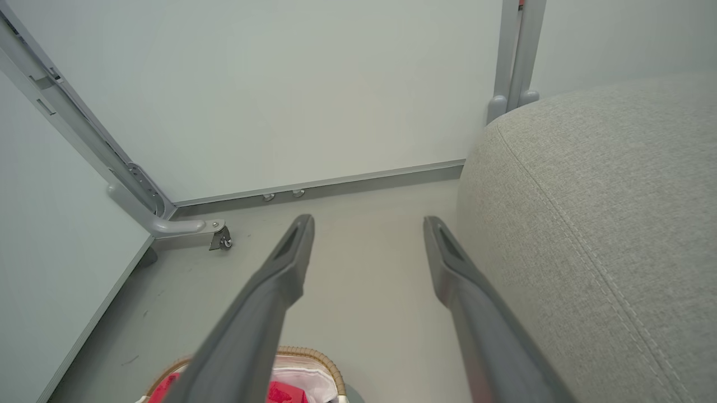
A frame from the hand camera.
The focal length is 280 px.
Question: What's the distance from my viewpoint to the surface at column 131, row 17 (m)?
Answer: 0.508 meters.

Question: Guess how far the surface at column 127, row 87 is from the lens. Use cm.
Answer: 60.5 centimeters.

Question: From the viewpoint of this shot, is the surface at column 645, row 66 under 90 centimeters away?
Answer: Yes.

